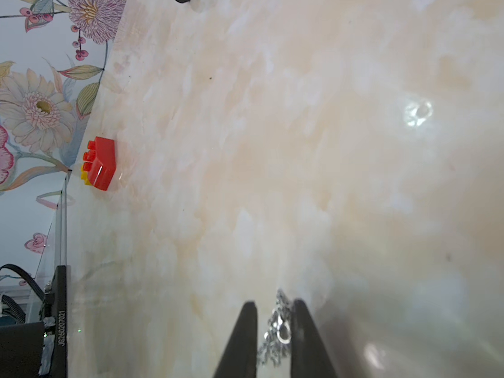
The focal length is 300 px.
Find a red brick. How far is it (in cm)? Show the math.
Position in the image: (98, 163)
Edge pixels: (94, 186), (105, 138)
Size in the image = √((105 - 94)² + (186 - 138)²) = 49 px
Physical size ≈ 5.1 cm
Depth = focal length × physical size / size in the image = 300 × 5.1 / 49 = 31.2 cm
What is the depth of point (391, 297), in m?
0.081
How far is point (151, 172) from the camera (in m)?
0.240
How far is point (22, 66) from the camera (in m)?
0.485
